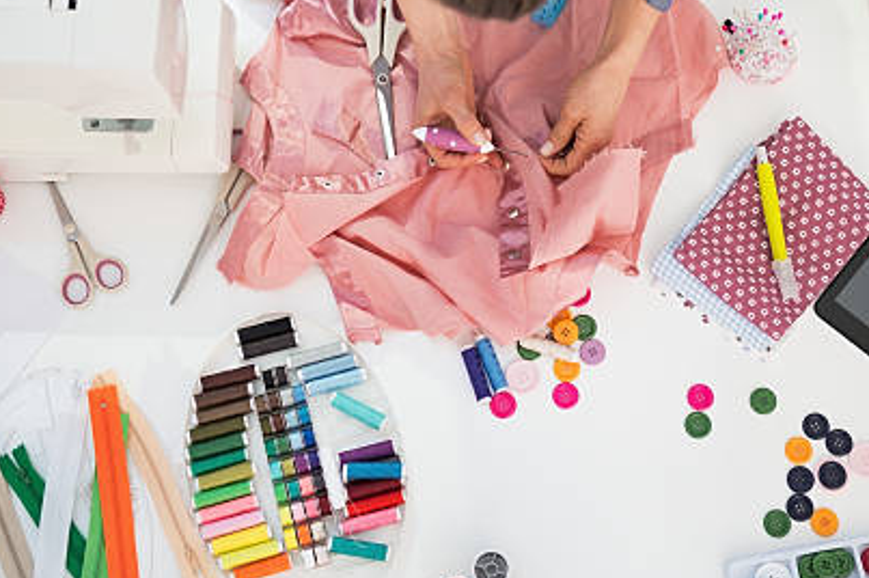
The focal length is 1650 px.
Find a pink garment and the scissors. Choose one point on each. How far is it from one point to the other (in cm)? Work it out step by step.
Pink garment: pixel (423, 208), depth ~ 166.4 cm
Scissors: pixel (380, 50), depth ~ 168.5 cm
Difference in the image plane ~ 16.7 cm
Depth difference = 168.5 - 166.4 = 2.1 cm
Distance = sqrt(difference in the image plane**2 + depth difference**2) = sqrt(16.7**2 + 2.1**2) = 16.8 cm
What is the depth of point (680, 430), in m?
1.627
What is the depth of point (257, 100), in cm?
168.1
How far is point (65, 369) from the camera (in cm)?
163.4
